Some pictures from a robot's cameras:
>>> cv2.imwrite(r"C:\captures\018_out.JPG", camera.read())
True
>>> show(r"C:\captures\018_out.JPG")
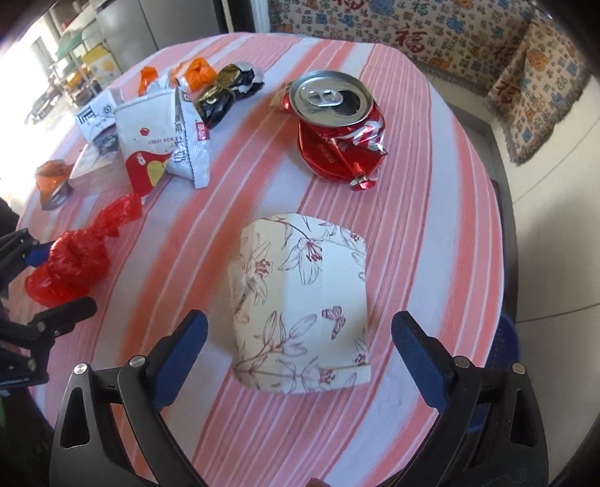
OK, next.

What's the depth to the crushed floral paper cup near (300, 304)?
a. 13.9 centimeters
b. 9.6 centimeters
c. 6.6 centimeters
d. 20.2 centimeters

b. 9.6 centimeters

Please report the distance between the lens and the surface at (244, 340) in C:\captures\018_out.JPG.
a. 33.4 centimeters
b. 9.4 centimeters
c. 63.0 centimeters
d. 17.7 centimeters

b. 9.4 centimeters

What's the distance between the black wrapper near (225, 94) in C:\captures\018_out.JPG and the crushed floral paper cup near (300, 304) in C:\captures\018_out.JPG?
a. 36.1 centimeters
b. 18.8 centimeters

b. 18.8 centimeters

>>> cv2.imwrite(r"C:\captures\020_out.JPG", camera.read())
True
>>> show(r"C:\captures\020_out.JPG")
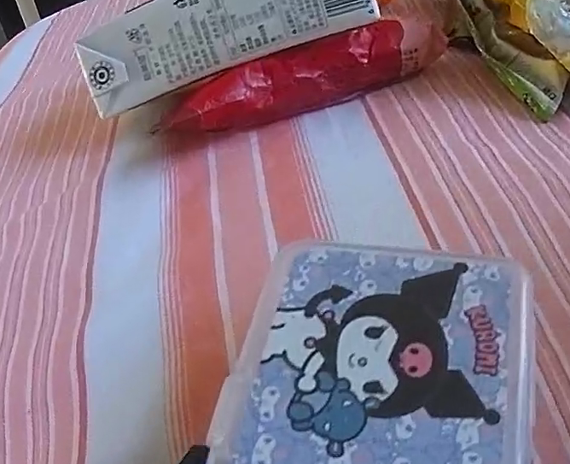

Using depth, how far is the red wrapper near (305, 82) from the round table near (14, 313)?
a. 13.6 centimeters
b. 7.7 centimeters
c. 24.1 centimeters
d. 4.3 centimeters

a. 13.6 centimeters

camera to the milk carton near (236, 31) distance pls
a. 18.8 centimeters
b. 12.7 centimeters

a. 18.8 centimeters

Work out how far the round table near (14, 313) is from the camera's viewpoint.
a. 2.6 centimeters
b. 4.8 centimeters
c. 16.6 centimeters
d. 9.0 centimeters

c. 16.6 centimeters

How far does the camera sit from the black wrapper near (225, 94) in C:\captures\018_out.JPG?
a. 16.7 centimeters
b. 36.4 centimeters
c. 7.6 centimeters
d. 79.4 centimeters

a. 16.7 centimeters

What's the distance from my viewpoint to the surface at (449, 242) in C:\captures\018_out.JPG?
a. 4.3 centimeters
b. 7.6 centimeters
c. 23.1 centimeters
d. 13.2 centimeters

d. 13.2 centimeters

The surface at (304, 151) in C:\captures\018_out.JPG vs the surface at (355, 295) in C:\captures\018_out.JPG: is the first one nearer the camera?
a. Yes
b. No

b. No

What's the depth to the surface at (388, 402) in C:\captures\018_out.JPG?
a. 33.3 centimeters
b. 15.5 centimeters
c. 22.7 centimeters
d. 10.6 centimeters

d. 10.6 centimeters

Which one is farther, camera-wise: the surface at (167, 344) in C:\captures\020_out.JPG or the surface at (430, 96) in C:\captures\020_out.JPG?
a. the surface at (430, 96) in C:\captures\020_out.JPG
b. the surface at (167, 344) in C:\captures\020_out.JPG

a. the surface at (430, 96) in C:\captures\020_out.JPG

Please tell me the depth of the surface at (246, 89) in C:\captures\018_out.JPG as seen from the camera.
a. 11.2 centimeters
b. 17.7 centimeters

b. 17.7 centimeters

